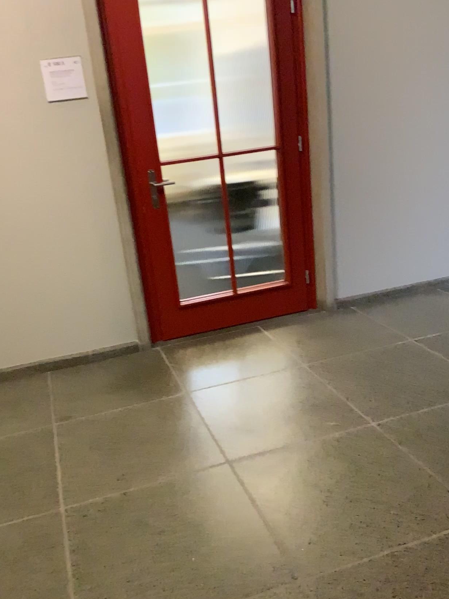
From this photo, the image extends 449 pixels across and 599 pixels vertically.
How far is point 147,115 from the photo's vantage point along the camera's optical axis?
335cm

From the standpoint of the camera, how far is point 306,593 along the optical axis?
1720mm

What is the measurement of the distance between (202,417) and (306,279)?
152 cm

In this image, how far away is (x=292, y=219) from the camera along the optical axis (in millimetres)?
3827

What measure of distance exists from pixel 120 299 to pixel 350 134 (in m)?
1.79

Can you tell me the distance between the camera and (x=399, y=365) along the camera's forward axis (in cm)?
308

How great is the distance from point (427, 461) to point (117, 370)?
1.82 meters

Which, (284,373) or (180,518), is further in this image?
(284,373)

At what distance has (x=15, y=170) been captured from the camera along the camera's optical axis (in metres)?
3.15

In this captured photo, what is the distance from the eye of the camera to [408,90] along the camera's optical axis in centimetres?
377

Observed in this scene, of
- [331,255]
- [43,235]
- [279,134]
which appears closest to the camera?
[43,235]

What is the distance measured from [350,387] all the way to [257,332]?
95 centimetres

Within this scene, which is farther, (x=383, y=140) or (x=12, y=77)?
(x=383, y=140)

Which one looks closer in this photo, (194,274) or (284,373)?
(284,373)

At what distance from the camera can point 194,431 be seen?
2.67 meters

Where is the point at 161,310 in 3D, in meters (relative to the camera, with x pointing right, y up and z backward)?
(-0.40, -0.07, -3.68)

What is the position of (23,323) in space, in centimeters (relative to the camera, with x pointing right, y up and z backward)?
(-117, -14, -340)

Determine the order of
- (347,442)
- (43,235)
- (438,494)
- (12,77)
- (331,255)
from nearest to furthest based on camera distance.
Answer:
1. (438,494)
2. (347,442)
3. (12,77)
4. (43,235)
5. (331,255)

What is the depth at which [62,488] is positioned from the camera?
7.60 feet

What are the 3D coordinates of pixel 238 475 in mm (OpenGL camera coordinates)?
(54, -698, -2313)

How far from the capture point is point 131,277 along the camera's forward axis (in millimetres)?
3506

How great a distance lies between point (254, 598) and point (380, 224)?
2827mm

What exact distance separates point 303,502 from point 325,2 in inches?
112
